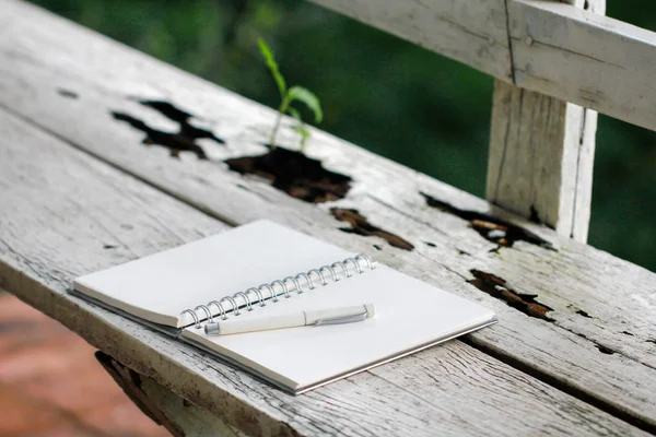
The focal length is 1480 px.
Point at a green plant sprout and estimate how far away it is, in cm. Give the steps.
Position in the image: (290, 98)
Endpoints: (261, 38), (304, 150)
Size in pixels = sqrt((304 - 261)**2 + (150 - 38)**2) = 120 px
Real size ~ 11.8 cm
Distance from the camera = focal length * real size / size in pixels = 1480 * 11.8 / 120 = 145.5 cm
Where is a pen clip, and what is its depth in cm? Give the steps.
Position in the image: (342, 319)
Endpoints: (313, 323), (367, 315)
Size in pixels = sqrt((367 - 313)**2 + (323 - 315)**2) = 55 px
Real size ~ 4.0 cm
Distance from the camera = focal length * real size / size in pixels = 1480 * 4.0 / 55 = 107.6 cm
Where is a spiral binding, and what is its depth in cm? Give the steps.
Position in the image: (281, 288)
Endpoints: (180, 315), (373, 260)
Size in pixels = sqrt((373 - 180)**2 + (315 - 260)**2) = 201 px
Real size ~ 15.2 cm
Distance from the camera = focal length * real size / size in pixels = 1480 * 15.2 / 201 = 111.9 cm
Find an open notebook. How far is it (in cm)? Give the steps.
Position in the image: (273, 260)
Endpoints: (77, 280), (490, 322)
Size in pixels = sqrt((490 - 77)**2 + (322 - 280)**2) = 415 px
Real size ~ 31.1 cm
Distance from the camera = focal length * real size / size in pixels = 1480 * 31.1 / 415 = 110.9 cm
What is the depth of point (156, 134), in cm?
150.4
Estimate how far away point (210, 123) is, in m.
1.542
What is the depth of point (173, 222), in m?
1.293
